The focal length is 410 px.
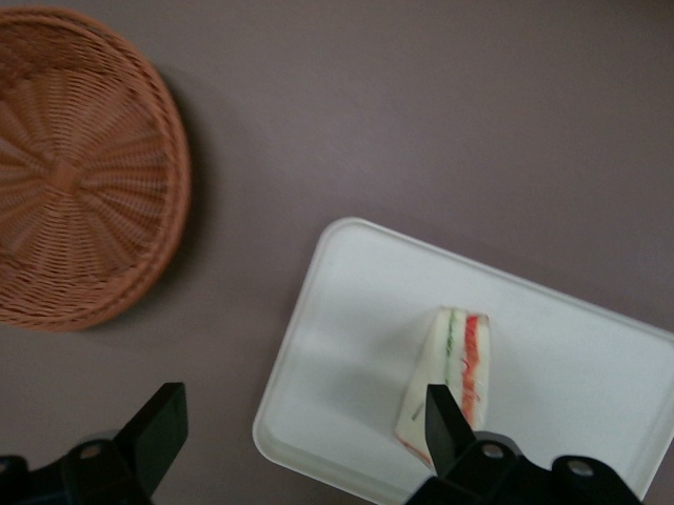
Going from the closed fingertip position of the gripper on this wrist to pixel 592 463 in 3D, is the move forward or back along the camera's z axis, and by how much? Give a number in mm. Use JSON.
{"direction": "back", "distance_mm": 69}

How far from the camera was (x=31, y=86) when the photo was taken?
40.8cm

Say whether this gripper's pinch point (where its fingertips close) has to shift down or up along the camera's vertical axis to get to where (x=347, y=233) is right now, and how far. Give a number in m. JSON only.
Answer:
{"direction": "up", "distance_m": 0.077}

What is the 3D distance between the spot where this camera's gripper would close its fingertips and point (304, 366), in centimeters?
26.0

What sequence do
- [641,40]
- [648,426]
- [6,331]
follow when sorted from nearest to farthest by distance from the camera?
1. [641,40]
2. [648,426]
3. [6,331]

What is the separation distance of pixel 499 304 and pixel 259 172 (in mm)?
269

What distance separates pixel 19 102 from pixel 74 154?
0.250 ft

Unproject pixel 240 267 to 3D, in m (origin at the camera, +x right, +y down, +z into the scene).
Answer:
(-0.101, 0.010, 0.415)

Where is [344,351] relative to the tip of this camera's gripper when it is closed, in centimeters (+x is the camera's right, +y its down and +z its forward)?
(1.7, 4.2, 24.8)

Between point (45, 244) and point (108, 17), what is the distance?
9.42 inches

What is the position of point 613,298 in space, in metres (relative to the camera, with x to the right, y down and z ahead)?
(0.259, 0.038, 0.384)

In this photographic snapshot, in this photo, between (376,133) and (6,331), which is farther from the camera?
(6,331)

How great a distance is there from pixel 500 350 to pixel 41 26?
51.6cm

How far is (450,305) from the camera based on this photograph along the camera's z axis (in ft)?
1.306

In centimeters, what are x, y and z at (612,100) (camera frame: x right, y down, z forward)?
(24.9, -14.4, 37.1)

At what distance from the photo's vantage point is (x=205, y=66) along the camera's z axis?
1.322ft

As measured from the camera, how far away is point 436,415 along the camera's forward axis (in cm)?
12.9

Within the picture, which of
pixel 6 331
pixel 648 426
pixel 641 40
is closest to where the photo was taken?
pixel 641 40

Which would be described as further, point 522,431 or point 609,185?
point 522,431

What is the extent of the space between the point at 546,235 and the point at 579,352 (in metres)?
0.119

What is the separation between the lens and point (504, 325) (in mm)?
395

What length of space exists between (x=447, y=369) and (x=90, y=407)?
0.384 meters

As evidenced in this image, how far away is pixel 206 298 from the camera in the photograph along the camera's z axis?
42.1 cm

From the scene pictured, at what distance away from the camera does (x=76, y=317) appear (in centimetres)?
38.2

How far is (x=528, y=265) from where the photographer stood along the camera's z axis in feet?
1.278

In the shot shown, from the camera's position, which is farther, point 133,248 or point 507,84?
point 133,248

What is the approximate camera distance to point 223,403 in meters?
0.430
